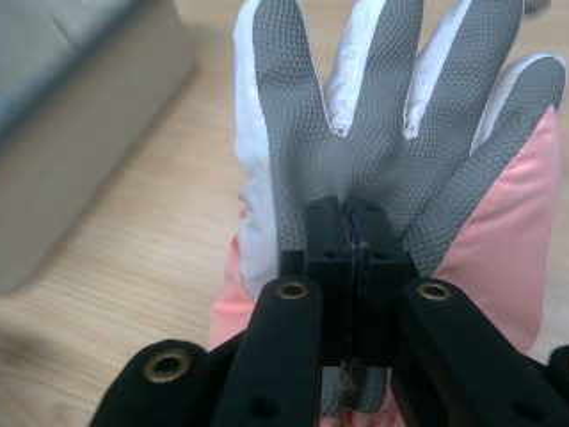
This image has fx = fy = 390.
The grey-palmed glove seen at (386, 134) to the surface at (6, 153), how far? A rough figure will do. -> 203 millimeters
The surface at (144, 48) to the surface at (342, 317), how far? A rough figure will do. -> 269 millimeters
The surface at (443, 112) to the surface at (31, 367), how far? A rough figure will do. -> 249 millimeters
The surface at (441, 265) to the surface at (107, 278), how far? A rough figure will do. -> 203 millimeters
